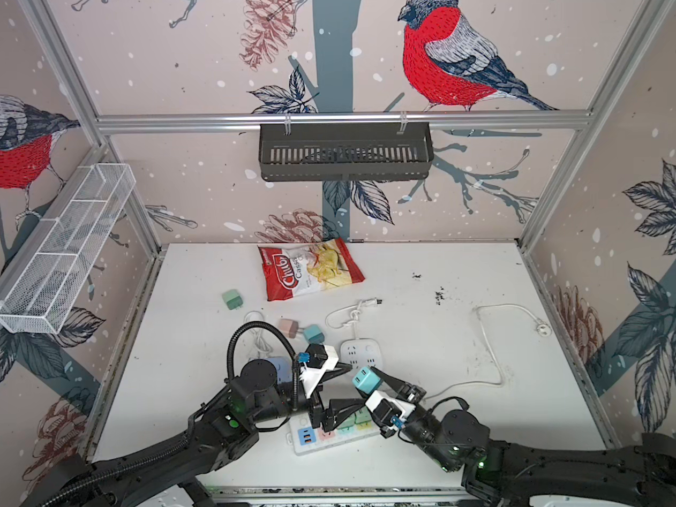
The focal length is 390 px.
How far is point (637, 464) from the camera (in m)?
0.469
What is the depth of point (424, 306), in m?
1.087
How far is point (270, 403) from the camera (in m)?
0.627
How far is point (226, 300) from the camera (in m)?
1.081
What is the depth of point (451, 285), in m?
1.129
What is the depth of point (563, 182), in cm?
106.4
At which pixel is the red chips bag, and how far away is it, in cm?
(288, 271), 109.9 cm
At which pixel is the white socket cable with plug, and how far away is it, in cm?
(339, 317), 105.4 cm
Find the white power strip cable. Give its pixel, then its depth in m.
(543, 329), 1.005 m
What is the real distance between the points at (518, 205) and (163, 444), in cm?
112.7
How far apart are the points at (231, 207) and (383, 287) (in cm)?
51.5
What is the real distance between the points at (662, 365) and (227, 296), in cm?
99.8
